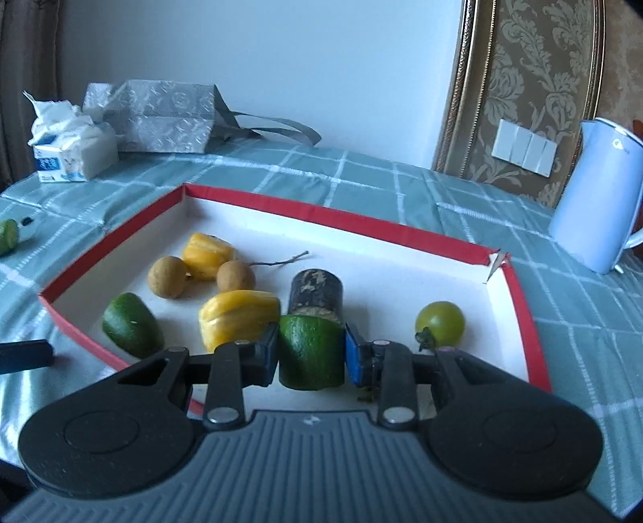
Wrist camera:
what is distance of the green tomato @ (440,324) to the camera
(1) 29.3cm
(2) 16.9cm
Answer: 2
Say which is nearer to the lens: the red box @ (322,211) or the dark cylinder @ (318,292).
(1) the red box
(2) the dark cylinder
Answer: 2
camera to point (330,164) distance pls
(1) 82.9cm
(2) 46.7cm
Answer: 2
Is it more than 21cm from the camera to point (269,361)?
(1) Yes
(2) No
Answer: 2
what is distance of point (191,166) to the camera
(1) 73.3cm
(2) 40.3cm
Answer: 2
